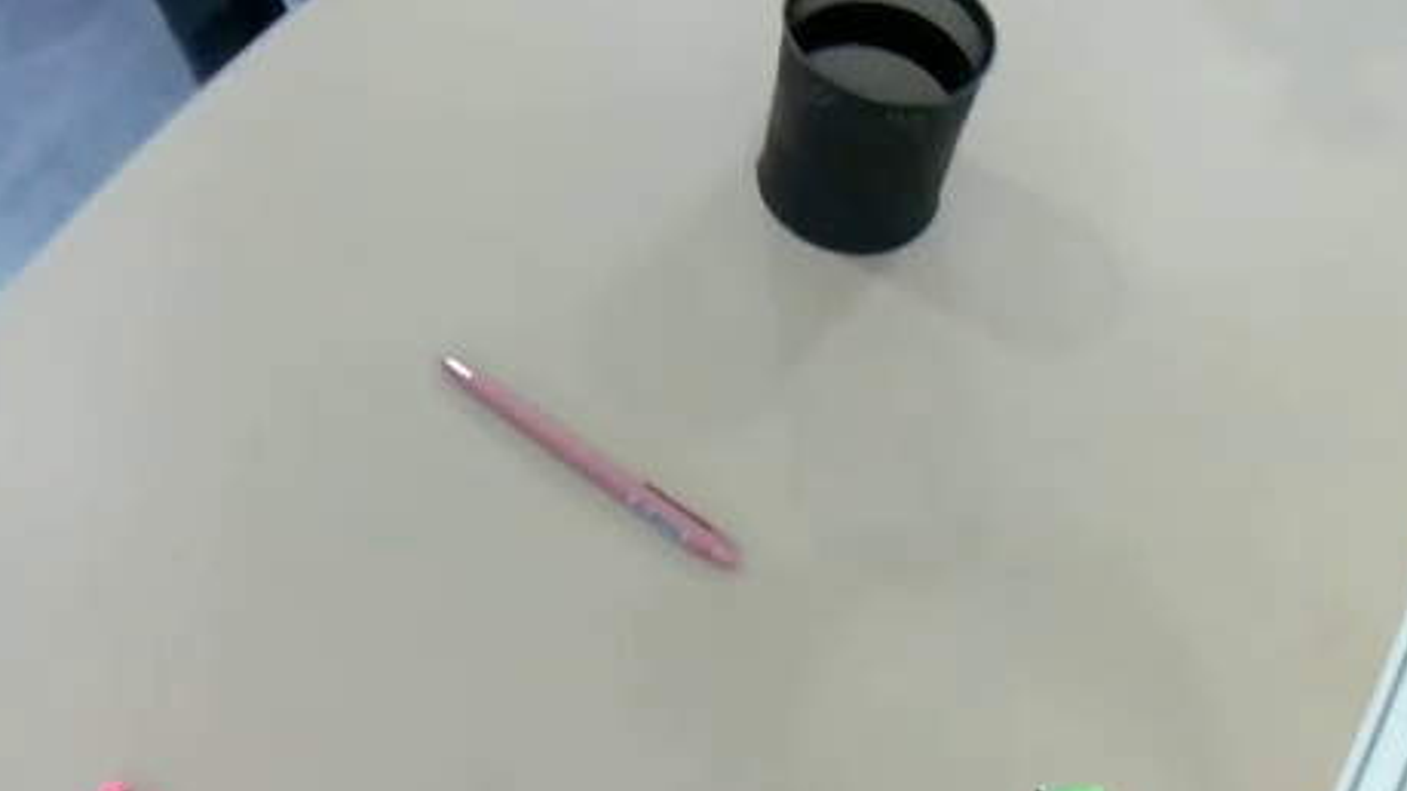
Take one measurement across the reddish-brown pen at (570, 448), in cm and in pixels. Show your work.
Actual size: about 14.4 cm
Edge pixels: (443, 359), (737, 565)
Size in the image = sqrt((737 - 443)^2 + (565 - 359)^2) = 359 px
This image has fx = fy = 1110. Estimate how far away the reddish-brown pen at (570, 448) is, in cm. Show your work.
Distance = focal length * actual size / size in the image = 1110 * 14.4 / 359 = 44.5 cm
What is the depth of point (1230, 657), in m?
0.419
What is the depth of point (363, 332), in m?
0.441
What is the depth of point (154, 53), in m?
1.646
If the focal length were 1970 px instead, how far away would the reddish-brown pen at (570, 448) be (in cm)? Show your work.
Distance = focal length * actual size / size in the image = 1970 * 14.4 / 359 = 79.0 cm
